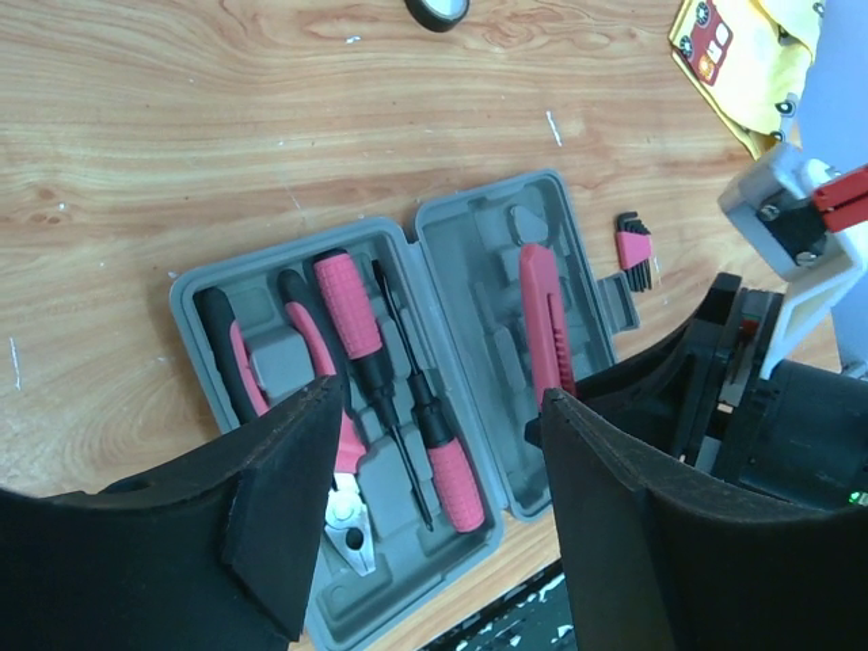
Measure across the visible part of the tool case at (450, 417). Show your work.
Actual size: about 19.7 cm
Edge pixels: (364, 219), (502, 536)
Apparent size = sqrt((502 - 364)^2 + (536 - 219)^2) = 346 px
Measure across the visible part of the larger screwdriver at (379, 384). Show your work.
Actual size: about 15.7 cm
Edge pixels: (328, 253), (432, 519)
Apparent size = sqrt((432 - 328)^2 + (519 - 253)^2) = 286 px
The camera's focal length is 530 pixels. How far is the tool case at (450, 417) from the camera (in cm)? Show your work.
Depth = focal length * actual size / apparent size = 530 * 19.7 / 346 = 30.2 cm
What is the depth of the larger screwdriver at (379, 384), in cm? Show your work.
Depth = focal length * actual size / apparent size = 530 * 15.7 / 286 = 29.1 cm
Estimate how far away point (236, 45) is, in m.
0.269
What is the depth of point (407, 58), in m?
0.322
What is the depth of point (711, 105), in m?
0.490
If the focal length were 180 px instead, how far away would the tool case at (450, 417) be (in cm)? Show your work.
Depth = focal length * actual size / apparent size = 180 * 19.7 / 346 = 10.2 cm
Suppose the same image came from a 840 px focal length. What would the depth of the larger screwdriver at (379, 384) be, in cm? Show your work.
Depth = focal length * actual size / apparent size = 840 * 15.7 / 286 = 46.1 cm
